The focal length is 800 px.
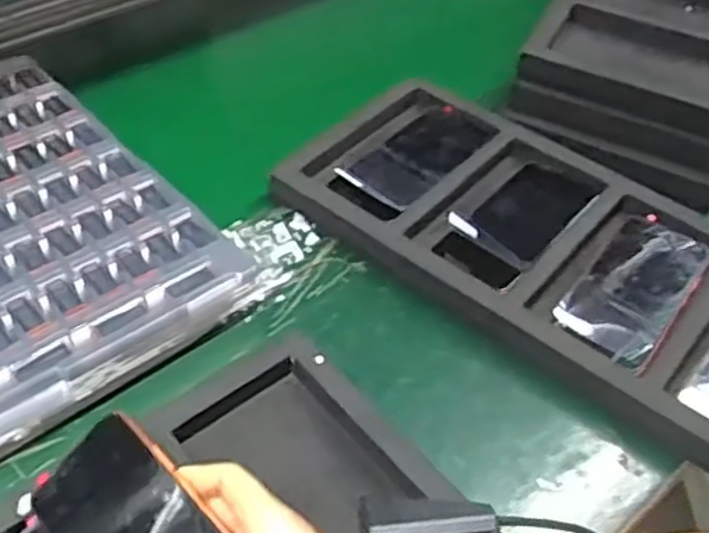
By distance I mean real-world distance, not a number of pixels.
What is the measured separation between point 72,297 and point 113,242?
6.2cm

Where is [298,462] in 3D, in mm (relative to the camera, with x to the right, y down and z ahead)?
(-37, 128, 524)

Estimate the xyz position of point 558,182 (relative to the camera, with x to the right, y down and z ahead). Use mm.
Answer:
(191, -78, 751)

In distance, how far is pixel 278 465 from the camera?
20.59 inches

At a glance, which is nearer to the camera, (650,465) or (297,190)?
(650,465)

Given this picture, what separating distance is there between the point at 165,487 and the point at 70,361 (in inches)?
5.41

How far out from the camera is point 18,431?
516 mm

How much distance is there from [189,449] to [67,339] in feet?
0.395

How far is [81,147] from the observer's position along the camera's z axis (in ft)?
2.350

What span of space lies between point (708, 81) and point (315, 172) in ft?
1.287

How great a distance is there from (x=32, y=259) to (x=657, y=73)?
0.593 meters

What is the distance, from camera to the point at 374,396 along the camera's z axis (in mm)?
581

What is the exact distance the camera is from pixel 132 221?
2.133 ft

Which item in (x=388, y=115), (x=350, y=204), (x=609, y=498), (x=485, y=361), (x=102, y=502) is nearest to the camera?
(x=102, y=502)

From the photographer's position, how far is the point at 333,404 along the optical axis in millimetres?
557

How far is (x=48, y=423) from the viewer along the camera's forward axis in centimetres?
52.6

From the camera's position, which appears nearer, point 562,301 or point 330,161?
point 562,301

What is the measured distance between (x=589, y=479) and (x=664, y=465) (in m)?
0.063

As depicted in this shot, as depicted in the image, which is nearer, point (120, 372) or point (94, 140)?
point (120, 372)

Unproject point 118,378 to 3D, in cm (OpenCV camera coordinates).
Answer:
(-16.5, 7.8, 55.8)

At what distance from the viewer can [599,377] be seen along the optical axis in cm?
58.6

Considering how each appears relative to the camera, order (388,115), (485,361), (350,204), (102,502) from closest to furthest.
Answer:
(102,502) < (485,361) < (350,204) < (388,115)

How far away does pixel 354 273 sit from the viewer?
66.6 cm
